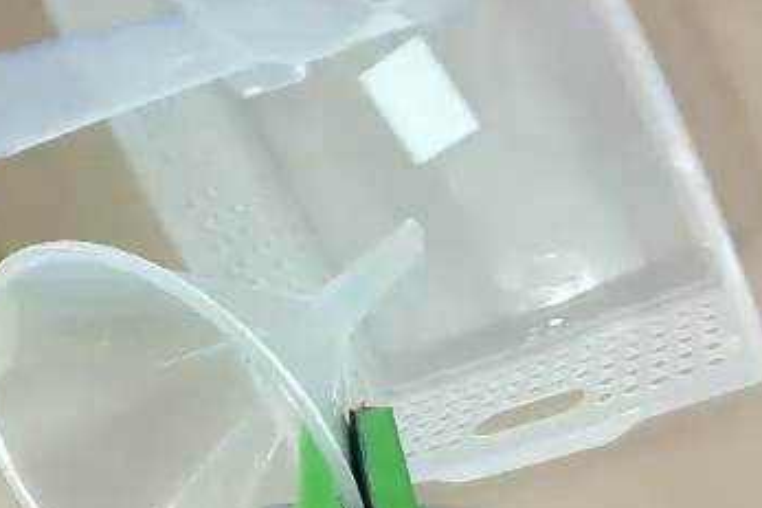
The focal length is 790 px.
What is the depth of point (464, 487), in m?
0.427
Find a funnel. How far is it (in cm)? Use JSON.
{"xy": [139, 394], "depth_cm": 18.8}
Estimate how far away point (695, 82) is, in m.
0.312
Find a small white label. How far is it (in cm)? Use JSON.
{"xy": [413, 91], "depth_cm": 36.3}
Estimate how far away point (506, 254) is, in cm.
37.3
